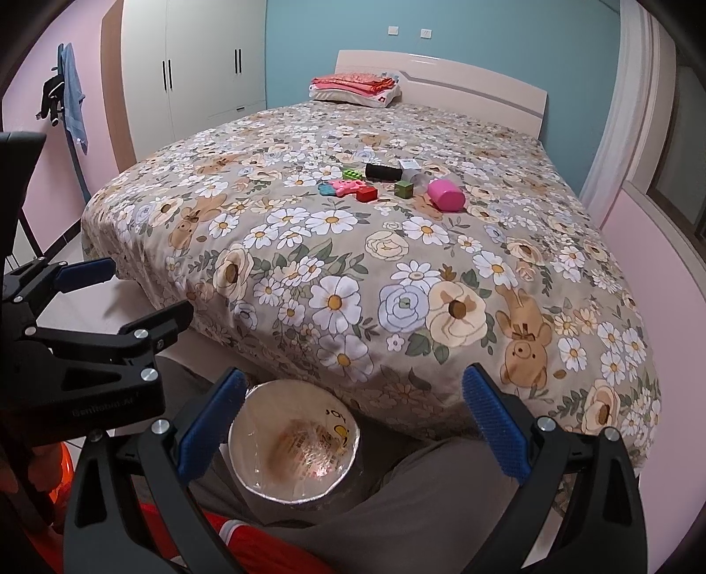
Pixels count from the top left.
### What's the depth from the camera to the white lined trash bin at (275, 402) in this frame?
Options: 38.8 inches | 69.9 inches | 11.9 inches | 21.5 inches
21.5 inches

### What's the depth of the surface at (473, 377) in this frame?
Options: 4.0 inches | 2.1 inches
4.0 inches

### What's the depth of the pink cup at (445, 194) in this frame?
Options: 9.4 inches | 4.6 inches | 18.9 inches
18.9 inches

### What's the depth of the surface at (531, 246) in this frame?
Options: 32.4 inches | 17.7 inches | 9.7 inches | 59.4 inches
17.7 inches

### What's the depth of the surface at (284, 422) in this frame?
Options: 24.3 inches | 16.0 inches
24.3 inches

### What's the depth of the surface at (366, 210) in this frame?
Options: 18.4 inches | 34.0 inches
18.4 inches

